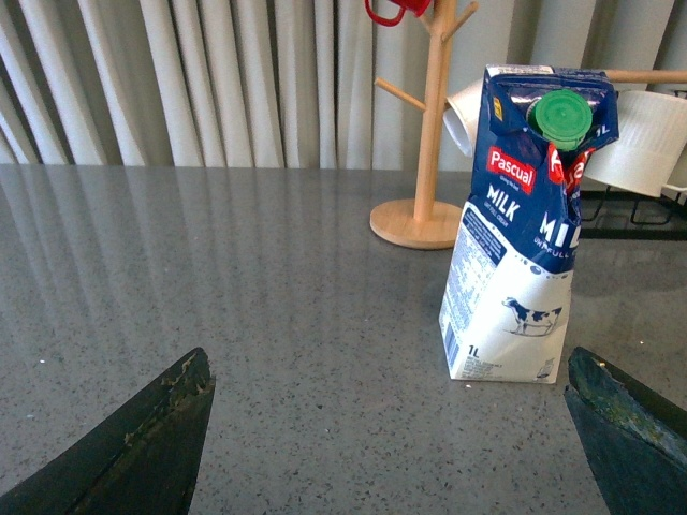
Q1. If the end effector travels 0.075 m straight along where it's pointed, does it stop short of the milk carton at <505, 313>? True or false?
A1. True

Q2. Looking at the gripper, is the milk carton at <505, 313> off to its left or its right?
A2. right

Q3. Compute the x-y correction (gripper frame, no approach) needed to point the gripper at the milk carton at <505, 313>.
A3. Right: 0.088 m, then down: 0.084 m

